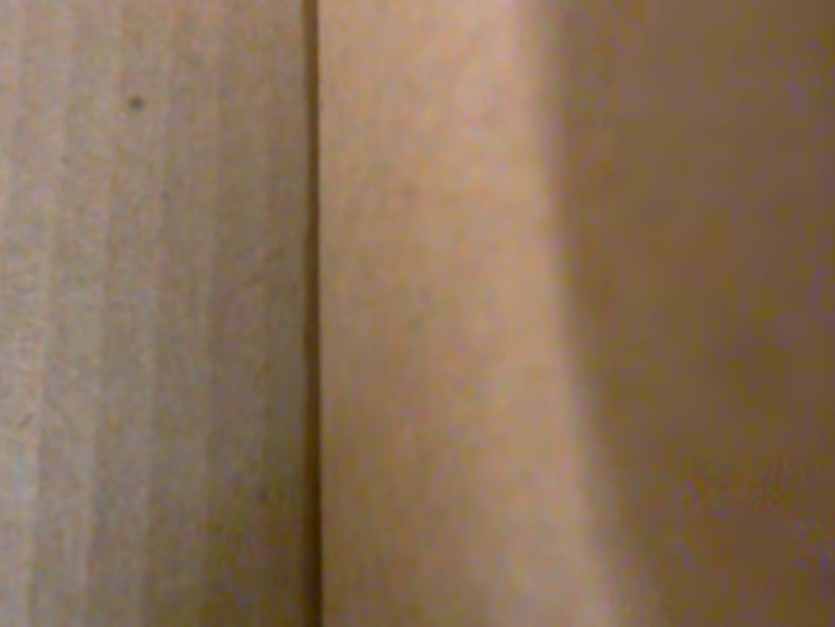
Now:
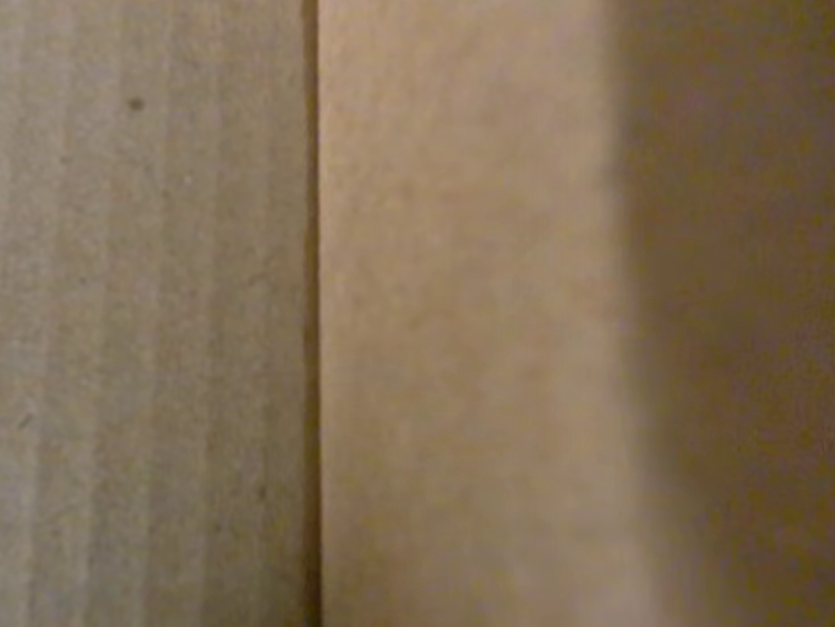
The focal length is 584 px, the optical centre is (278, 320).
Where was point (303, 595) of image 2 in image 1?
on the gripper
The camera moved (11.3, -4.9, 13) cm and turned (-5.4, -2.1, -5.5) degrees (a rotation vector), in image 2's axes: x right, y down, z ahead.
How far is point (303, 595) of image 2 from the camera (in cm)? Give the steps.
In image 1: it moves with the camera, so can't triangulate
Depth by eye ~ 3.1 cm
